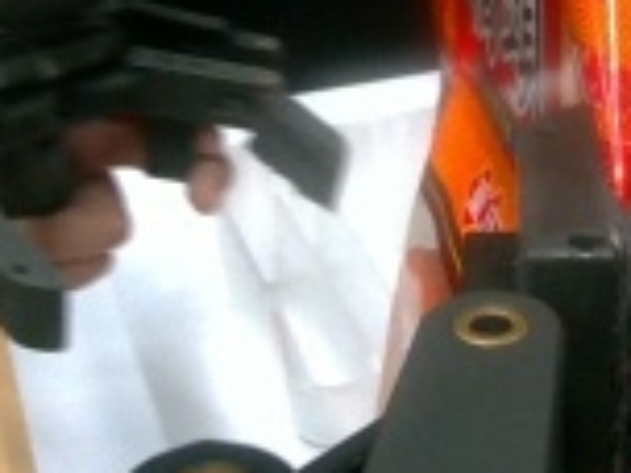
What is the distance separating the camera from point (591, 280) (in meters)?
0.077

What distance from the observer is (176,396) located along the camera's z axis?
0.478 m

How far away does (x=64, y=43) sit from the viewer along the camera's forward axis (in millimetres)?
291

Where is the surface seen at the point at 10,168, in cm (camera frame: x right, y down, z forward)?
(-9.6, -2.3, 31.9)

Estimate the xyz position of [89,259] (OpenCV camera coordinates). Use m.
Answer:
(-0.079, 0.007, 0.355)

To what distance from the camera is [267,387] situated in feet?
1.578

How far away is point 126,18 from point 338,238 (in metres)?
0.205

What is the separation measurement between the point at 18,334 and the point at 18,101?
0.273 feet

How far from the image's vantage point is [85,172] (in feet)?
1.130

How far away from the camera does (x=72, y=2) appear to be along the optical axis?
0.299 metres

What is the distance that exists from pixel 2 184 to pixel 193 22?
3.19 inches

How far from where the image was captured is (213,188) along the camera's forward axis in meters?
0.327

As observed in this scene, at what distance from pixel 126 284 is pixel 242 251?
0.114 meters

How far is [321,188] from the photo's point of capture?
11.90 inches

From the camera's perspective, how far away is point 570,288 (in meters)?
0.077

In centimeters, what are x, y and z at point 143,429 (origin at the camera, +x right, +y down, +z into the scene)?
(-7.7, 8.9, 46.3)
